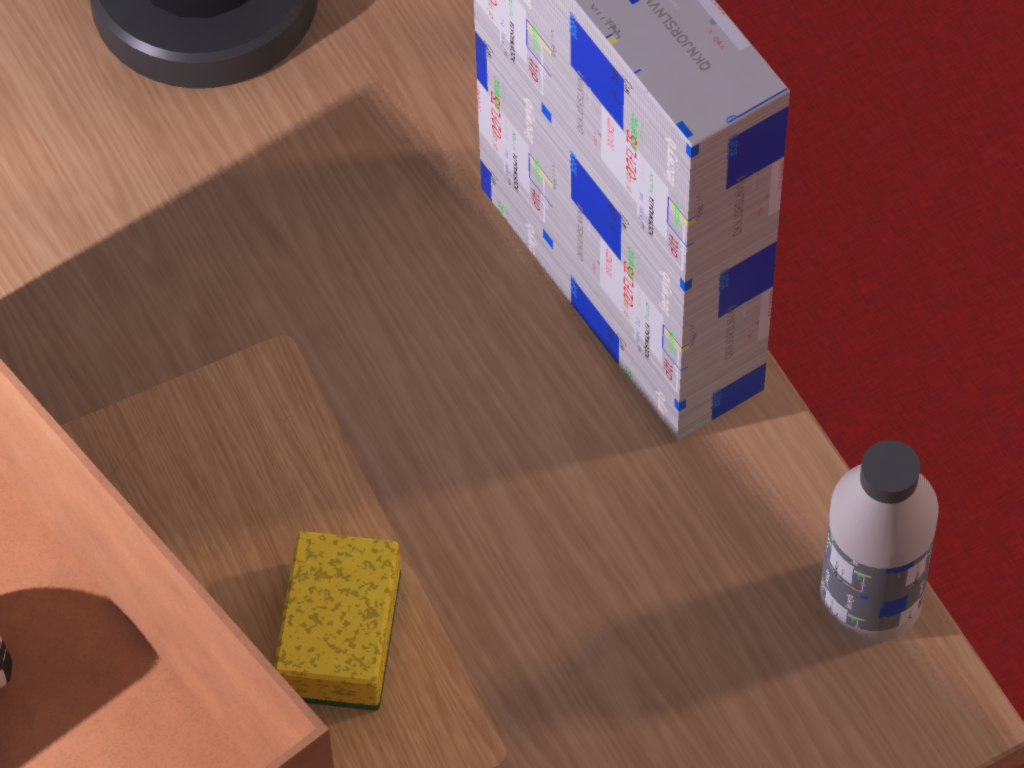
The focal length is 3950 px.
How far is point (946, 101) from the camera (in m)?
3.172
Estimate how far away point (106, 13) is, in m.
2.297
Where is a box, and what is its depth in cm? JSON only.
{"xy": [642, 182], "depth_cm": 201.8}
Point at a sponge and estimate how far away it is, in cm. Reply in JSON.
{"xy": [339, 619], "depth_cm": 210.3}
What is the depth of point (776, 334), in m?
3.070
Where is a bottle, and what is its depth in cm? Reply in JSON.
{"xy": [879, 545], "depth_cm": 203.7}
